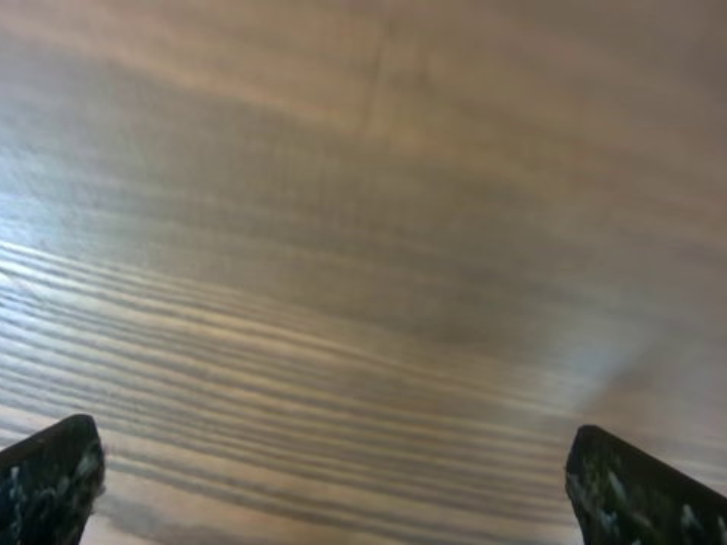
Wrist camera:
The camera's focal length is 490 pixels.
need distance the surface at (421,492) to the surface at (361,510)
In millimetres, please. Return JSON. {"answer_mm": 38}
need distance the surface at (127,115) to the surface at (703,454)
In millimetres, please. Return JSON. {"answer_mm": 449}
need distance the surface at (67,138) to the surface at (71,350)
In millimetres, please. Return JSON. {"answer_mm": 122}
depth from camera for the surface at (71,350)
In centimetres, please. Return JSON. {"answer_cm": 25.3}
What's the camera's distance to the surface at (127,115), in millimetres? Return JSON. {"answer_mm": 288}
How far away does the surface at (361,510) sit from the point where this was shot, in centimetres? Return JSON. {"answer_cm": 27.9}
